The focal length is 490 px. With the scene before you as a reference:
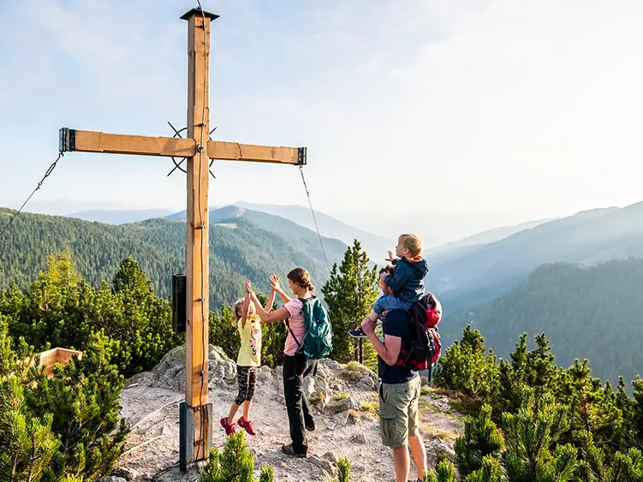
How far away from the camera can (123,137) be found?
452 cm

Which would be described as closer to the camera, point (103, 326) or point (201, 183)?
point (201, 183)

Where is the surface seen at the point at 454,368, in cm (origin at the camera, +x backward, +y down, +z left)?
(-1007, 258, -263)

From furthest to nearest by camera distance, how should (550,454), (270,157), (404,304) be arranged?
(270,157) > (404,304) > (550,454)

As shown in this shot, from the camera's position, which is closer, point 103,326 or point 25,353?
point 25,353

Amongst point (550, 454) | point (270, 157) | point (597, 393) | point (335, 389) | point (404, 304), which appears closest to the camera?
point (550, 454)

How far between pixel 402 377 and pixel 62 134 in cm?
367

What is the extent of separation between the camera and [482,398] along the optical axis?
9281 millimetres

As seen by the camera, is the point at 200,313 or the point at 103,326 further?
the point at 103,326

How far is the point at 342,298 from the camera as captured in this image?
1466cm

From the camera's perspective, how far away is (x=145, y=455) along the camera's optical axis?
544 centimetres

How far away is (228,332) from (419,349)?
296 inches

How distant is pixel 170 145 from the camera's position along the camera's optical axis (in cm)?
479

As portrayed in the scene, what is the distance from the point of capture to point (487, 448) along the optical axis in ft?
11.4

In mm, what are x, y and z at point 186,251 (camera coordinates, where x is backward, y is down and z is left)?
(-4865, 109, 1377)

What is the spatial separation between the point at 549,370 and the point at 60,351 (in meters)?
8.45

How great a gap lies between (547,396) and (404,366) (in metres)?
2.09

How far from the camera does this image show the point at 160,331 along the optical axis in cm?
1067

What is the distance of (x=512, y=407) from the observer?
6713mm

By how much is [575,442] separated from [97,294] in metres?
9.32

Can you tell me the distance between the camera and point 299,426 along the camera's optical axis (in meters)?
5.50

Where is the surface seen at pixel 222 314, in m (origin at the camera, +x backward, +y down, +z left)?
(-12.28, 1.88, 2.55)

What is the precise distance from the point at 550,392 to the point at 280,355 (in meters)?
5.86
